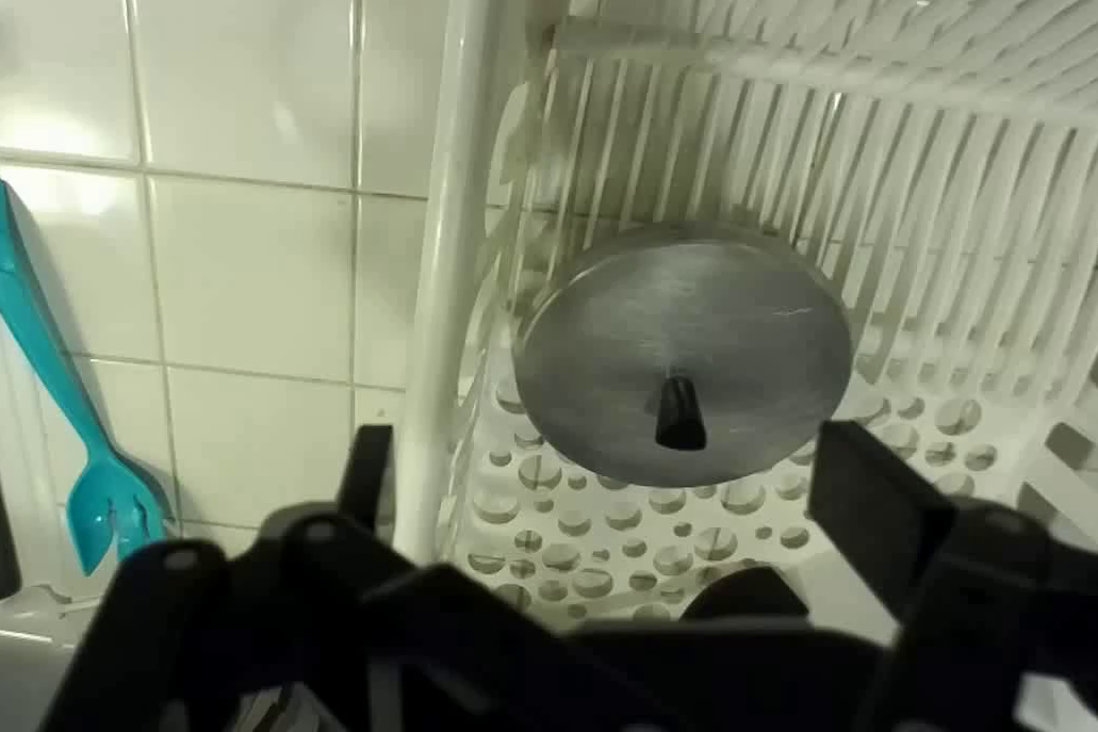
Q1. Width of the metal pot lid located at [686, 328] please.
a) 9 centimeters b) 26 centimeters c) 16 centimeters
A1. c) 16 centimeters

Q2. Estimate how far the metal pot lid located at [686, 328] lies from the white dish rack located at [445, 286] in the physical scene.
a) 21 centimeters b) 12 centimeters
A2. b) 12 centimeters

